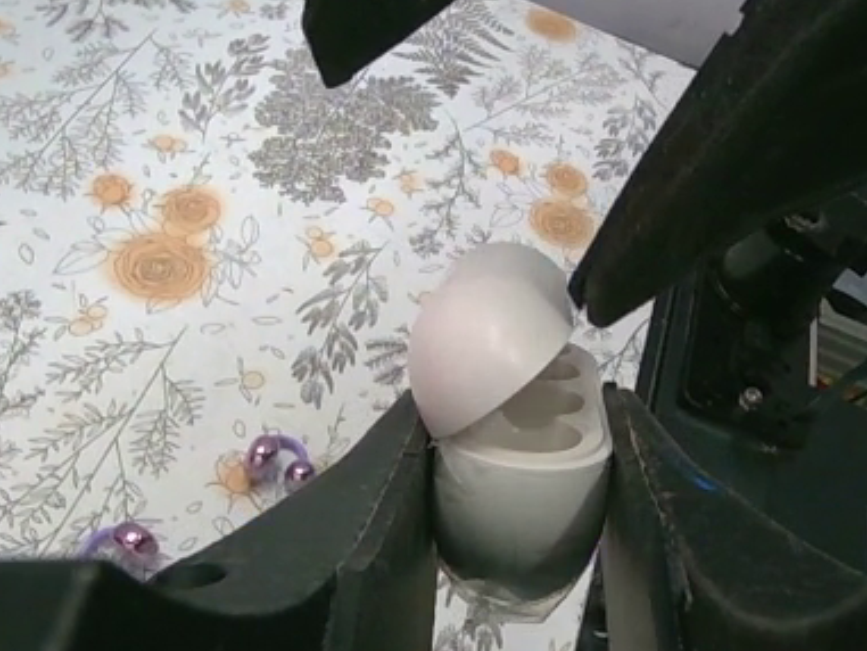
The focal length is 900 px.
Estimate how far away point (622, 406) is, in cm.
13.0
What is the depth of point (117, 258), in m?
0.415
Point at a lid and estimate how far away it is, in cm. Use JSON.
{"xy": [490, 328], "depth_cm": 11.2}
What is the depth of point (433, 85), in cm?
57.7
